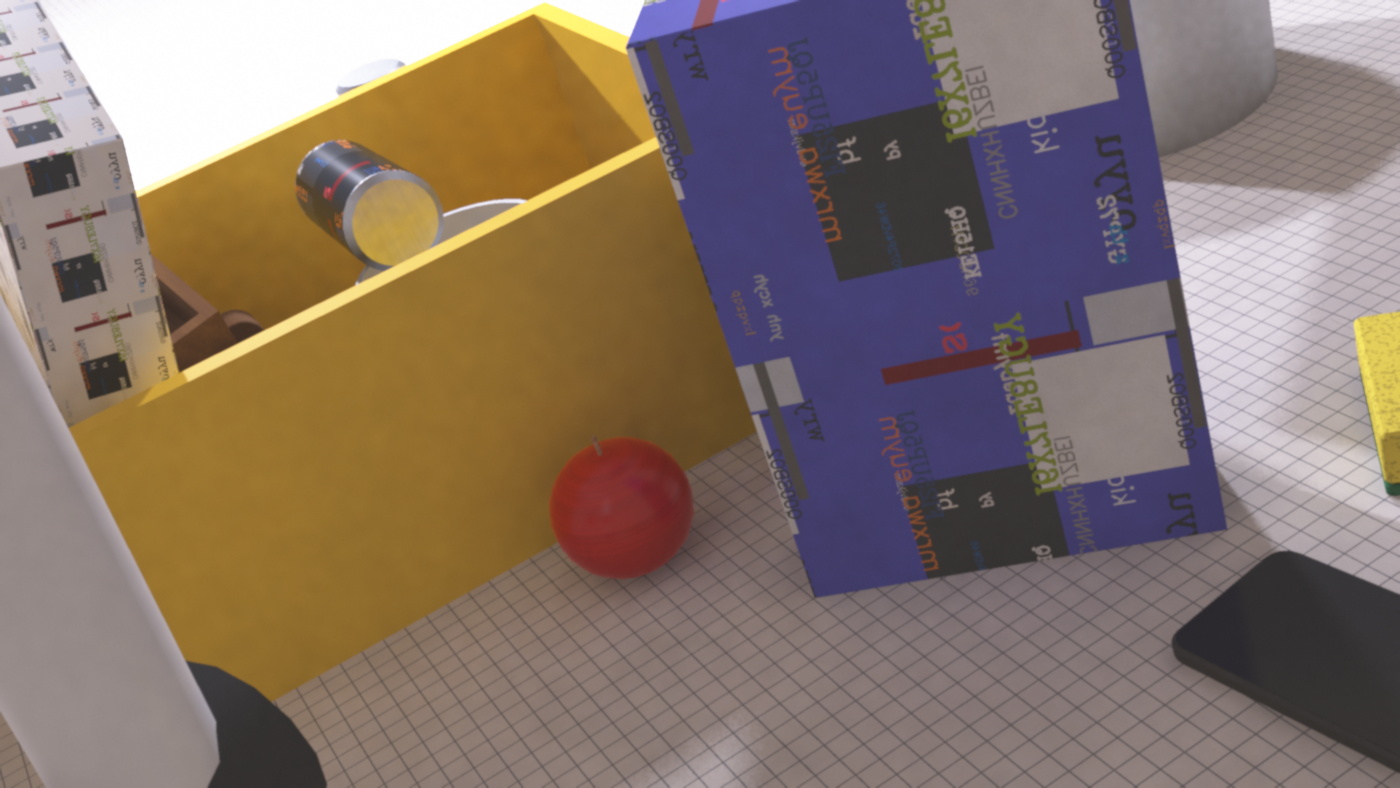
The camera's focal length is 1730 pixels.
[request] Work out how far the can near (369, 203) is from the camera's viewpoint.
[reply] 34.7 inches
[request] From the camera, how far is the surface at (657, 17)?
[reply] 26.3 inches
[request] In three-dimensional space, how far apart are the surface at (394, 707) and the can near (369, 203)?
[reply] 10.1 inches
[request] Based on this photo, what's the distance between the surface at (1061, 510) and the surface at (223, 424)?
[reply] 14.8 inches
